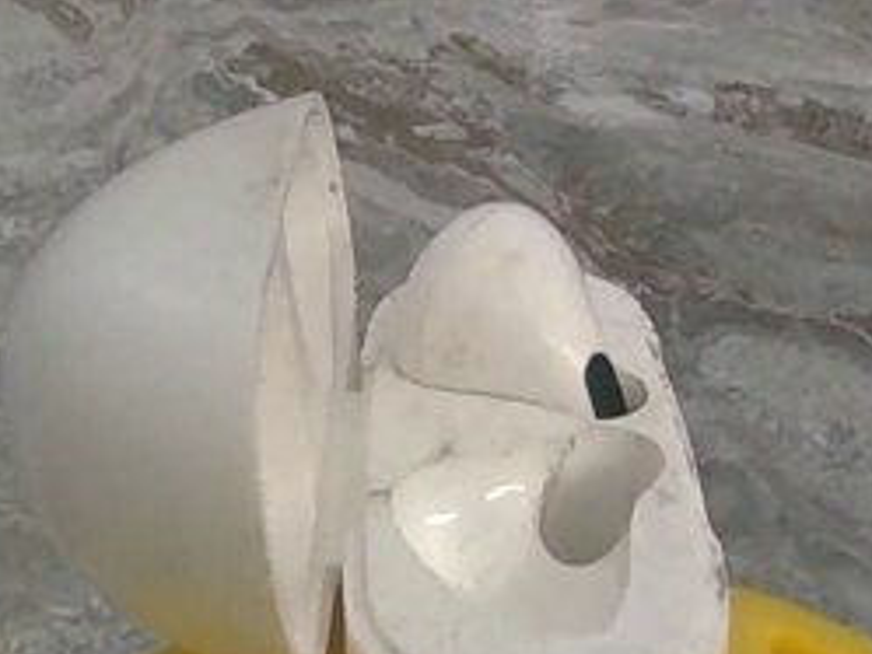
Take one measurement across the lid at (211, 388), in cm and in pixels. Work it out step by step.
Real span ≈ 1.9 cm
Edge pixels: (5, 388), (344, 388)
Span in pixels = 344 − 5 = 339 px
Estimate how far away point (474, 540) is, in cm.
7.6
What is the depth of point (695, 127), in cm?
44.4
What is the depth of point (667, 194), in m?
0.41
